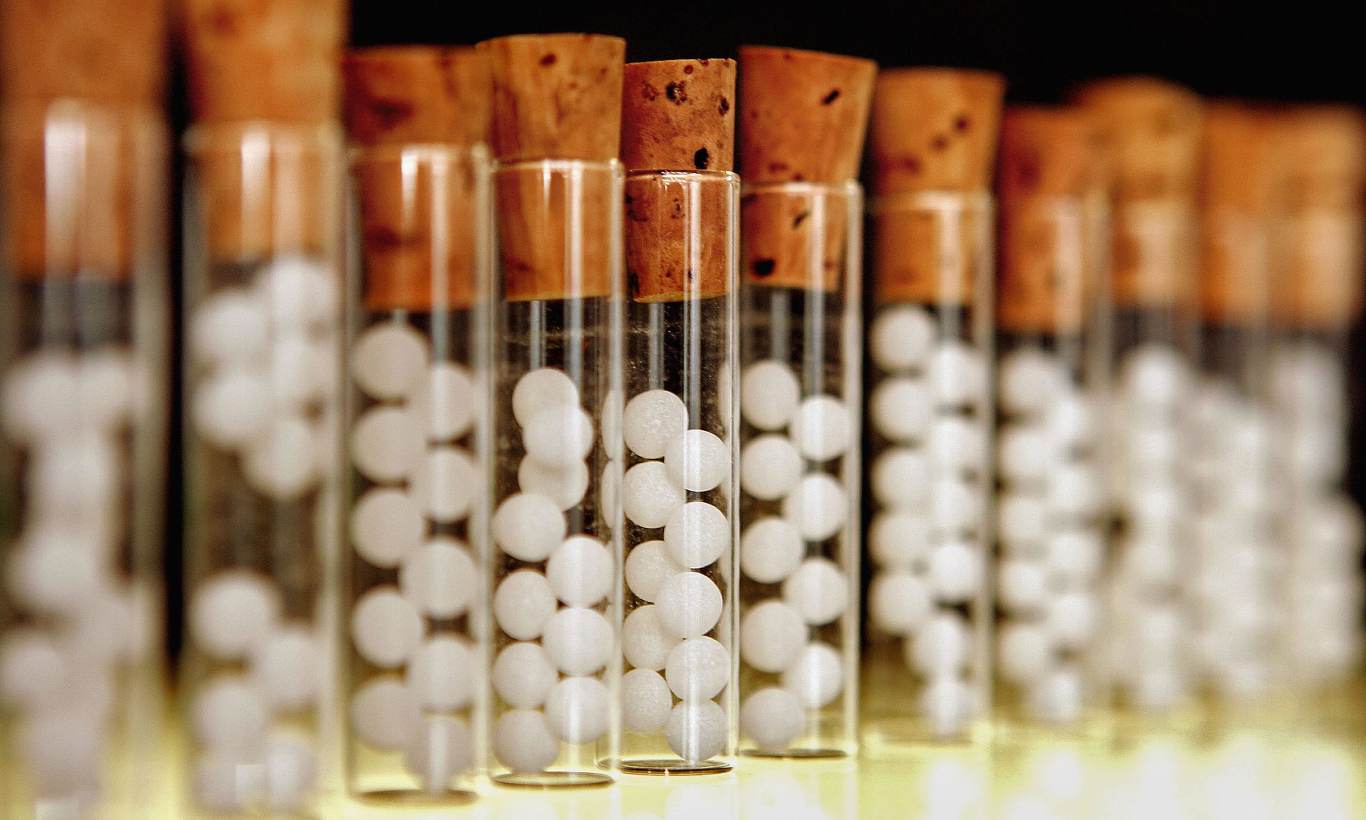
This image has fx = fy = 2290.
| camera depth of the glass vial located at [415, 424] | 117 millimeters |
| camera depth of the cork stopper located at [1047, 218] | 147 millimeters |
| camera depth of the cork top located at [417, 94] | 117 millimeters |
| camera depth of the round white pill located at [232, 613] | 114 millimeters |
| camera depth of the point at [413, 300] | 117 millimeters |
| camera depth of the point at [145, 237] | 119 millimeters |
